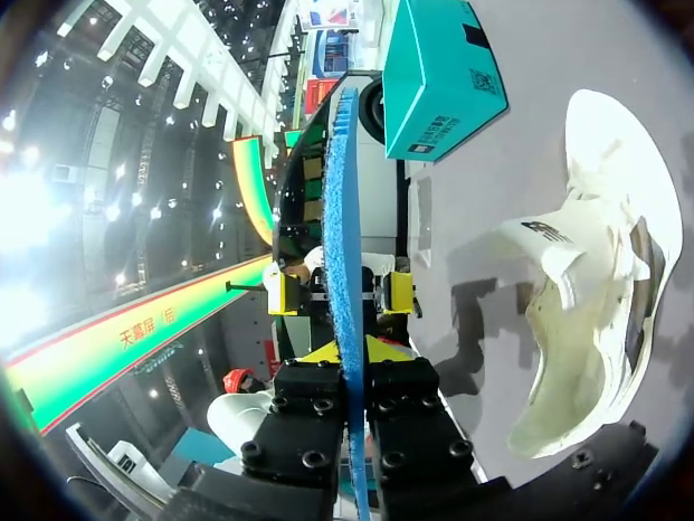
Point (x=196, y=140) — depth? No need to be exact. Roughly 4.5 m from the viewpoint.
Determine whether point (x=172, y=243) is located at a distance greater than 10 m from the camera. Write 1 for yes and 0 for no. 0
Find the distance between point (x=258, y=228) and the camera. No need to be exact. Roughly 6.2 m from the viewpoint.
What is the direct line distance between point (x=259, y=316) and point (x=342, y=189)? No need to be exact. Best guess: 6.8 m.
